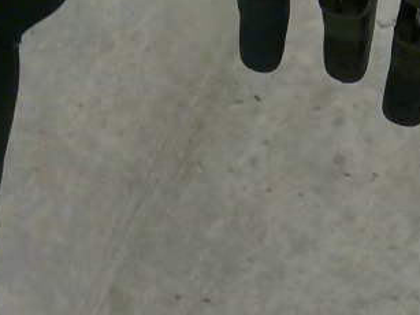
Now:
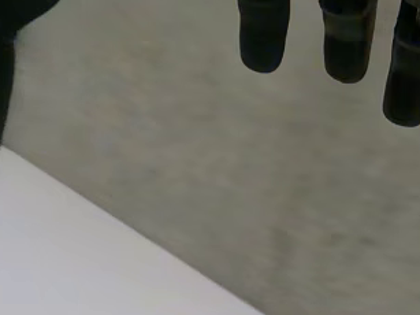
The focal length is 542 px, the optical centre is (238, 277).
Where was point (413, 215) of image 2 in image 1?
[251, 276]
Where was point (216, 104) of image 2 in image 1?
[50, 157]
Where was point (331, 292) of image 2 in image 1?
out of view
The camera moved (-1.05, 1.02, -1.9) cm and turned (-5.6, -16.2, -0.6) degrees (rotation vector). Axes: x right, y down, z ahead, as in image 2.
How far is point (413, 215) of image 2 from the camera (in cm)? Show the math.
Same point in image 1: (251, 276)
Lens distortion: small
Without the rotation = (251, 276) rotated by (5.6, 16.2, 0.6) degrees = (411, 222)
Shift in y = 222 − 215 = 7 px, too small to triangulate
Depth ≈ 67.5 cm
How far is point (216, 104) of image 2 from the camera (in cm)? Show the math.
Same point in image 1: (50, 157)
Lens distortion: small
Without the rotation = (50, 157) rotated by (5.6, 16.2, 0.6) degrees = (209, 107)
Shift in x = 209 − 216 = -7 px, too small to triangulate
Depth ≈ 77.7 cm
